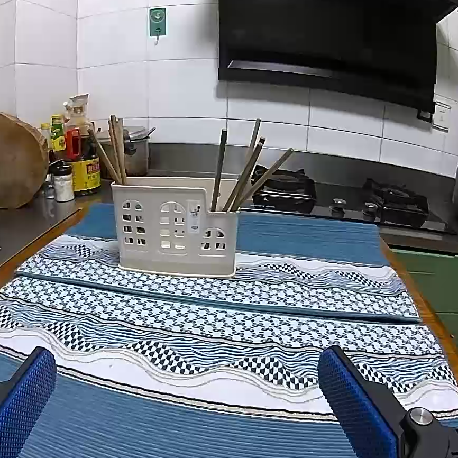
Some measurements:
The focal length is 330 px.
Q: Check whether the white utensil holder measures more than 3 inches from side to side.
[A] No
[B] Yes
A: B
Q: Given the white utensil holder and the gas stove at <375, 202>, return the one closer to the camera.
[A] the white utensil holder
[B] the gas stove
A: A
